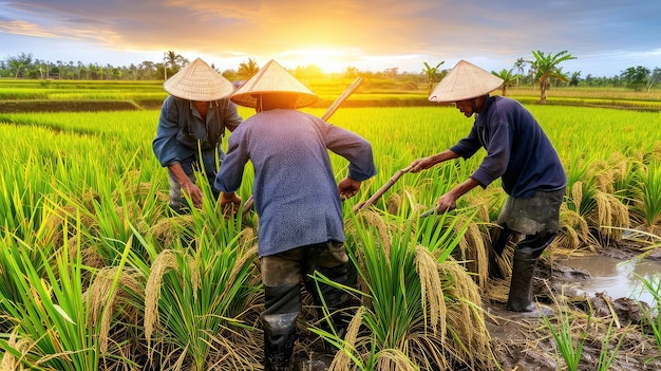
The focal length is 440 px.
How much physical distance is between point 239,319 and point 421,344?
864mm

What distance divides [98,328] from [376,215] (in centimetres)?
124

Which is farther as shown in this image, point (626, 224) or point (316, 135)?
point (626, 224)

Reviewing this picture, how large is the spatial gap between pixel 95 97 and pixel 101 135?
450 inches

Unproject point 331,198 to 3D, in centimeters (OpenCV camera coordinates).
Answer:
(0, 5, 181)

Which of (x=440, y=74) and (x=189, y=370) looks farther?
(x=440, y=74)

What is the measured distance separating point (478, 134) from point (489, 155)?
0.34 m

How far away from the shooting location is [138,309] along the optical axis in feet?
6.13

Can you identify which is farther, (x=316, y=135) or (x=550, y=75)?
(x=550, y=75)

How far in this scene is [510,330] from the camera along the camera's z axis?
228cm

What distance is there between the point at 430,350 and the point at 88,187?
2313mm

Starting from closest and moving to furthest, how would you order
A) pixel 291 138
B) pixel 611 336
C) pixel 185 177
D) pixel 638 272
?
pixel 291 138
pixel 611 336
pixel 185 177
pixel 638 272

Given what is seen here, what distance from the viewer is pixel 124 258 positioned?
149 cm

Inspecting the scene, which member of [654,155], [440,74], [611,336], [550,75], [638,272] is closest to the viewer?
[611,336]

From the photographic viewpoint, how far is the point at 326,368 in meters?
1.95

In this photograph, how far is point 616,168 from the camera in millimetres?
4434

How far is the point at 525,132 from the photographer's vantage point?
2.38 metres

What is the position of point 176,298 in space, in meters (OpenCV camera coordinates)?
(-0.62, 0.45, 1.74)

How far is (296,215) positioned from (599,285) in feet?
7.85

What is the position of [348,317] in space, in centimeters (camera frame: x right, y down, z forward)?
(9, 63, 208)

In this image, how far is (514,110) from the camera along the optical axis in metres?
2.35

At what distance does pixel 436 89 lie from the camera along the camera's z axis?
258 cm

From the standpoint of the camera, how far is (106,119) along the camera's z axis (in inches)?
321
